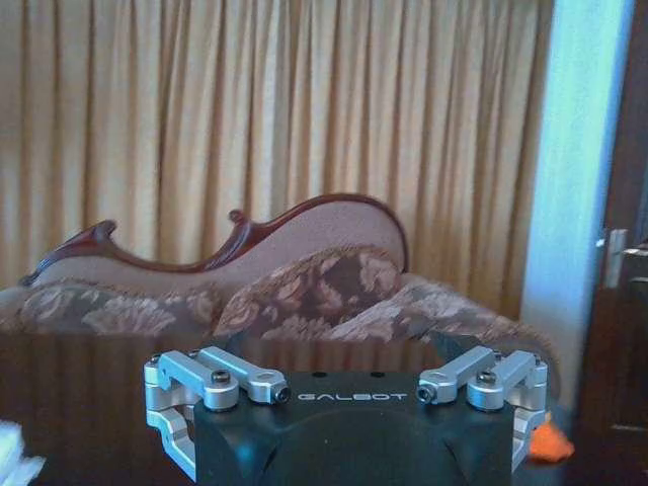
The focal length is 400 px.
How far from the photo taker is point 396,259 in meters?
1.844

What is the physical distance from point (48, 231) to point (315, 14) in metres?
1.952

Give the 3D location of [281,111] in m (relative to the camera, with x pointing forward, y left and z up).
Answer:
(2.273, 0.214, 0.772)

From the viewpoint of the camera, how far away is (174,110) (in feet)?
7.290

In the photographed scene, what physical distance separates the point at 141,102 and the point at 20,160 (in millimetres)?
720

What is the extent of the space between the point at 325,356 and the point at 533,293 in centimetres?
186.4

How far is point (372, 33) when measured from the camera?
2326 mm

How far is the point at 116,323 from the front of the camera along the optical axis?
1483mm

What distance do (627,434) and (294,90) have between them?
7.646 feet

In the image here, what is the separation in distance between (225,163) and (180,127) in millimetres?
322

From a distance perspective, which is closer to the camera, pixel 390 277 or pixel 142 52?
pixel 390 277

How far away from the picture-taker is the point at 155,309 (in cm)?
154.4

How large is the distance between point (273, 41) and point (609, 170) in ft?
5.841

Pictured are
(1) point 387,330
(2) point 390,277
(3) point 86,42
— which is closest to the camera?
(1) point 387,330

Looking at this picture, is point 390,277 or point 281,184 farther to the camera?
point 281,184

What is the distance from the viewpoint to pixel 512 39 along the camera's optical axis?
8.017 feet

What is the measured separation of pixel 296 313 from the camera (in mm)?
1545

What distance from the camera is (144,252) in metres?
2.233

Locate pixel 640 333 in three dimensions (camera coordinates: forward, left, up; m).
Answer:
(1.627, -1.331, -0.364)

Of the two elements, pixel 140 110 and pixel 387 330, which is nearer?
pixel 387 330

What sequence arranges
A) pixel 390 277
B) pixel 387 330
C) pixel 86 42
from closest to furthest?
1. pixel 387 330
2. pixel 390 277
3. pixel 86 42

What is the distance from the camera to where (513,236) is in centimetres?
256.2

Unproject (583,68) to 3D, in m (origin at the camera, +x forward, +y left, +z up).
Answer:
(1.789, -1.206, 0.812)
